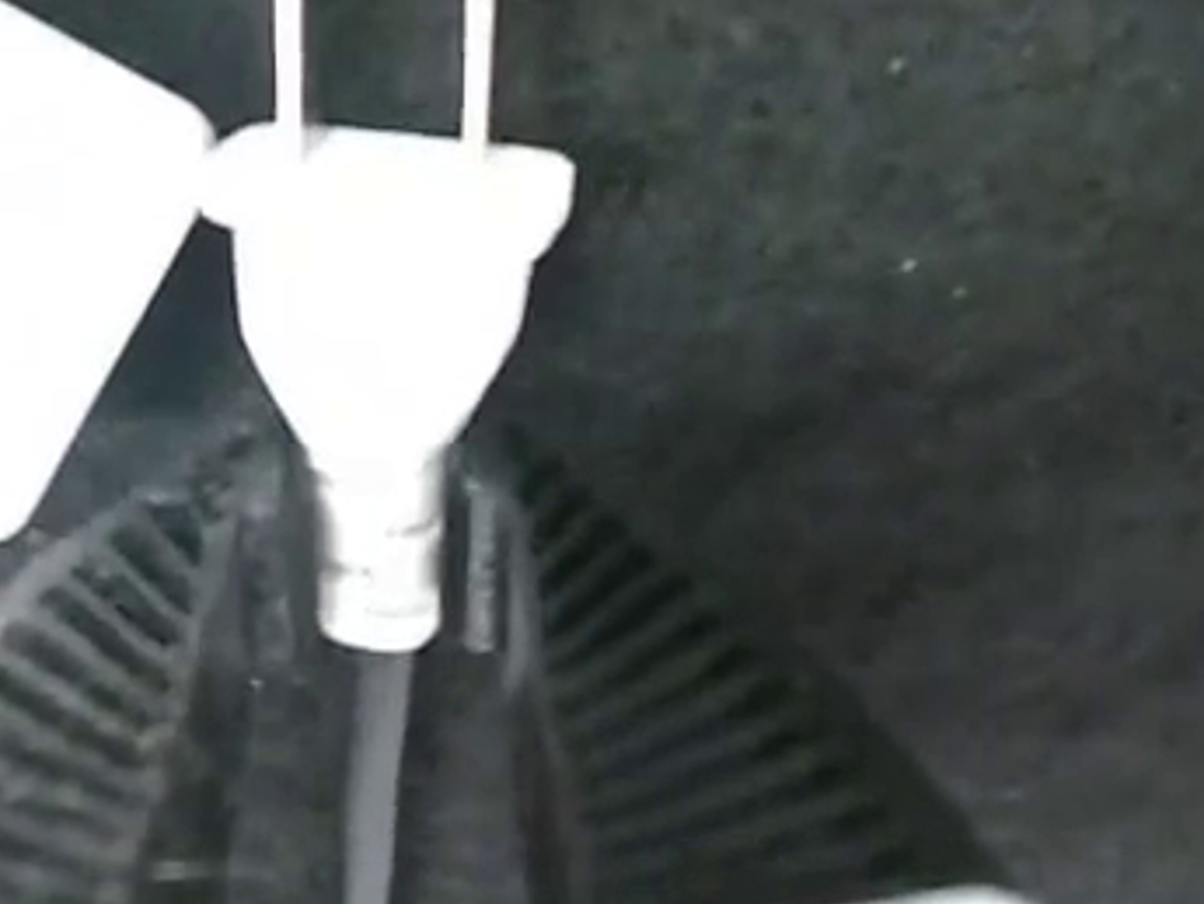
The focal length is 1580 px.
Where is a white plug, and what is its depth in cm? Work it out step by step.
Location: (389, 242)
Endpoints: (234, 243), (518, 327)
Size in pixels = √((518 − 234)² + (327 − 243)²) = 296 px
Real size ≈ 2.1 cm
Depth = focal length × real size ÷ size in pixels = 1580 × 2.1 ÷ 296 = 11.2 cm
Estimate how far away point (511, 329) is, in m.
0.111
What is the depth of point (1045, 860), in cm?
14.0
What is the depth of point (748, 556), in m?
0.128
